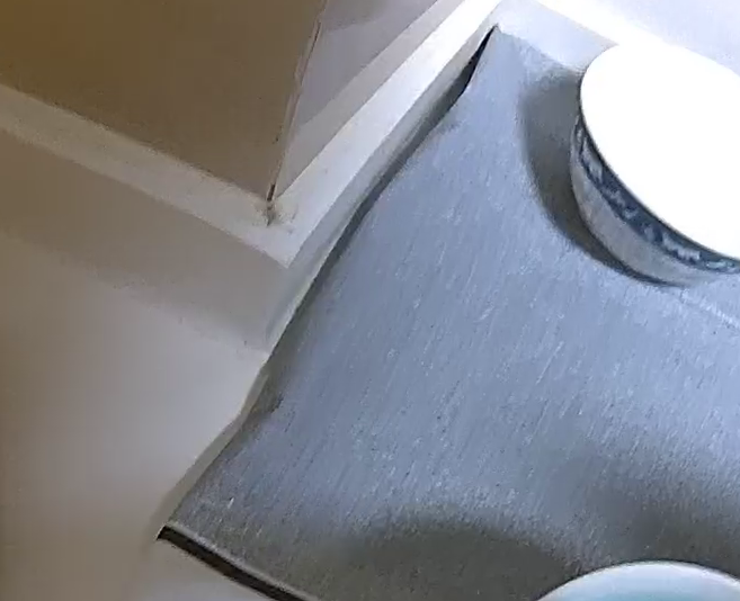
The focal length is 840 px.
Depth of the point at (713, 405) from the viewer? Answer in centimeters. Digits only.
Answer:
31.1
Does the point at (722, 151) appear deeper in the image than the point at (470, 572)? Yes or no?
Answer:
yes
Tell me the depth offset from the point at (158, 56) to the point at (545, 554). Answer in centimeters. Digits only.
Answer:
3.8
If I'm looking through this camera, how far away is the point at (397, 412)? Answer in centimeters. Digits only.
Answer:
27.1
